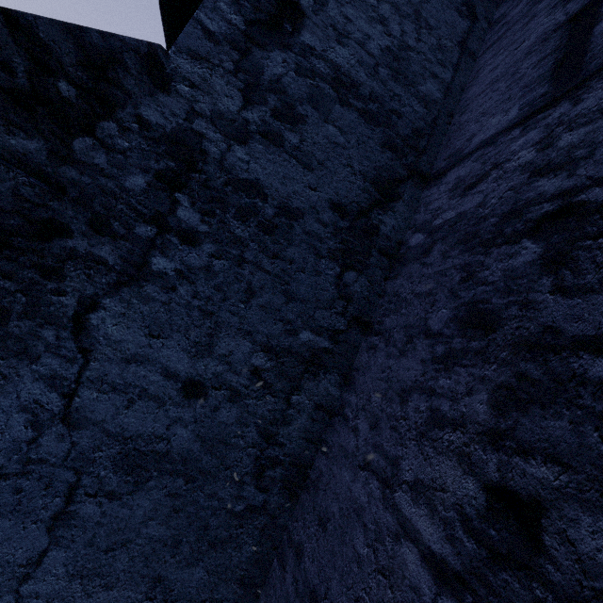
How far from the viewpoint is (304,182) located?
2549 millimetres

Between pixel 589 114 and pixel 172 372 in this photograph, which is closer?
pixel 589 114

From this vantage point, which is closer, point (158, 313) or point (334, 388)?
point (158, 313)

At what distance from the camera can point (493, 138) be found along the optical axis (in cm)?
226

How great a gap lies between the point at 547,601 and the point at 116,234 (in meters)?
2.71

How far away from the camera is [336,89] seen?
2691 mm

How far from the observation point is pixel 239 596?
7.11 ft

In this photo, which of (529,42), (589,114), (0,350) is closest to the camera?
(589,114)

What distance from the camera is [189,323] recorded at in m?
2.21

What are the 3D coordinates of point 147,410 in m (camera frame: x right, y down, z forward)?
(-1.07, 0.76, 2.10)

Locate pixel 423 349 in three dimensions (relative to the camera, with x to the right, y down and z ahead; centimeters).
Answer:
(76, 29, 187)

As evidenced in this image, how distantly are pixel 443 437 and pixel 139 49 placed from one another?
3059 millimetres

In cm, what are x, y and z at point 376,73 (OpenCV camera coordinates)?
(70, -214, 283)

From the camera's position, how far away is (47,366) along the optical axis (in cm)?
194

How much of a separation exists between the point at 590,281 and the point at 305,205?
189 centimetres

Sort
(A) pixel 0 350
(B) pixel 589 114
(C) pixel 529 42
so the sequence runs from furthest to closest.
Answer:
(C) pixel 529 42 → (A) pixel 0 350 → (B) pixel 589 114

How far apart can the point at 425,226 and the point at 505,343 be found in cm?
143

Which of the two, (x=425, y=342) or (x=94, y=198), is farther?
(x=94, y=198)

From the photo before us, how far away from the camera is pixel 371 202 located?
8.94ft

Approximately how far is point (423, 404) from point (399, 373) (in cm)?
32

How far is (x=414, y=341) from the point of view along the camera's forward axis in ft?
6.50

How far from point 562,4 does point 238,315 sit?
3375 millimetres

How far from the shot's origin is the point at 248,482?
224 cm
